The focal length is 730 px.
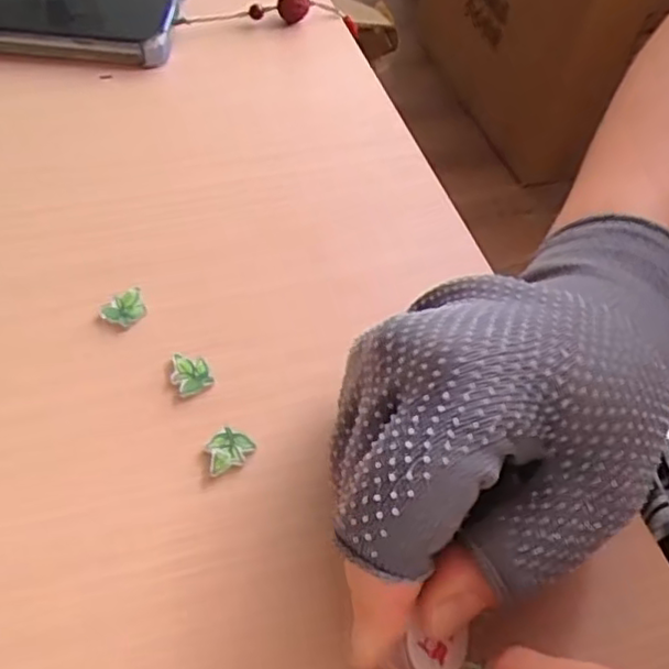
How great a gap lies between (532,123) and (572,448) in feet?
4.446

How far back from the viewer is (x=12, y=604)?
0.643 feet

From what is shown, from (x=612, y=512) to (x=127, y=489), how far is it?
13.8 cm

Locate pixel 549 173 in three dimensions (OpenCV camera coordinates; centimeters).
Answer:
(41.6, -31.2, 144.0)

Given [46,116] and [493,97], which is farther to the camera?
[493,97]

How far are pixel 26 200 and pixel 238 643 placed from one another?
0.196 m

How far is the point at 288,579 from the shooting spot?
0.208 m

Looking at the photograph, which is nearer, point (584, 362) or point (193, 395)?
point (584, 362)

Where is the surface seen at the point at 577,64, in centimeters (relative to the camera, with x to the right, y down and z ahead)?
(45.2, -50.4, 139.5)

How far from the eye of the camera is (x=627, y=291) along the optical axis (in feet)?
0.687

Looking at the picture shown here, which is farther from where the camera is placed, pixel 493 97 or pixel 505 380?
pixel 493 97

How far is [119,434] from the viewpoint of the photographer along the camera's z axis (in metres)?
0.233

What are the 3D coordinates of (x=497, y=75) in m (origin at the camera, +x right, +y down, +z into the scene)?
(0.317, -0.504, 1.448)

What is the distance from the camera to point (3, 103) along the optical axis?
328 mm

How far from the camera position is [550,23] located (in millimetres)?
1392

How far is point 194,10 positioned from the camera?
0.428 meters

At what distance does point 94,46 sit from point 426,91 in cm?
129.1

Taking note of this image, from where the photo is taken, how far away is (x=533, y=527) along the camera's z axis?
179 mm

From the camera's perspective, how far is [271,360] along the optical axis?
0.838 ft

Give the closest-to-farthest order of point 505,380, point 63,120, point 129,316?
point 505,380
point 129,316
point 63,120

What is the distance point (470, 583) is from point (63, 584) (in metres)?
0.112

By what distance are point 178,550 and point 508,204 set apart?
4.171 ft

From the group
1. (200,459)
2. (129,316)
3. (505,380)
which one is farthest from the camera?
(129,316)
